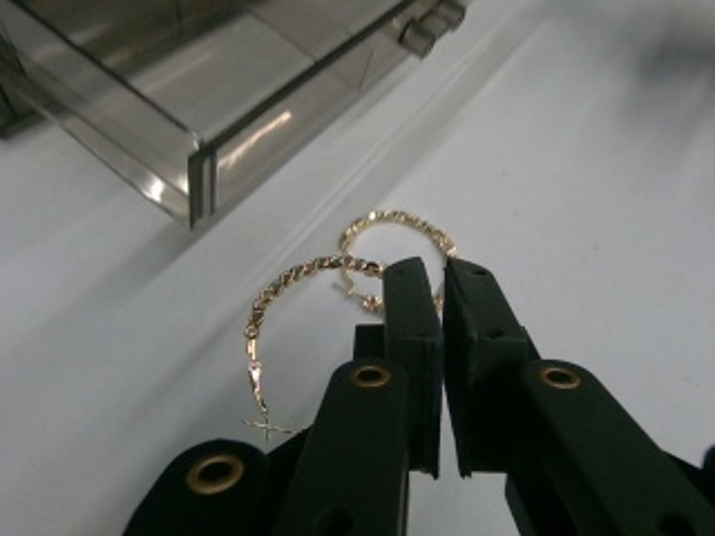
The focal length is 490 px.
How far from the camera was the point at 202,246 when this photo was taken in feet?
0.538

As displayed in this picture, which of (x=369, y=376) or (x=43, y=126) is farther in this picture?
(x=43, y=126)

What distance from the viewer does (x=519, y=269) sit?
0.183 meters

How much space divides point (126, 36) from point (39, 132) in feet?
0.153

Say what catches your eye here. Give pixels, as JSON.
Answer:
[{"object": "gold hoop earring", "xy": [349, 233]}]

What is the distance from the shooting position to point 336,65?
0.140 meters

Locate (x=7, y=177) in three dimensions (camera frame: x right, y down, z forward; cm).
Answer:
(-11.3, -2.9, 16.4)

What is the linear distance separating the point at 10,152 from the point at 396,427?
17.2 cm

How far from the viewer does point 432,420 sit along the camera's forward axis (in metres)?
0.077

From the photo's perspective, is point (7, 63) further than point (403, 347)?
Yes

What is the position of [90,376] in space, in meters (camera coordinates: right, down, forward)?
(-0.073, 0.030, 0.138)

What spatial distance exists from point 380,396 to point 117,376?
10.2cm

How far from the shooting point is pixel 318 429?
61 mm

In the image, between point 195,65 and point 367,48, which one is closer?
point 367,48

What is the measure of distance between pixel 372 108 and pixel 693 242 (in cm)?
15.7

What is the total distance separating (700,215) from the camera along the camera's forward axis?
0.218m

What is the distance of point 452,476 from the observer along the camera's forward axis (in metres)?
0.140

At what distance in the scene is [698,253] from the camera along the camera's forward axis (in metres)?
0.205
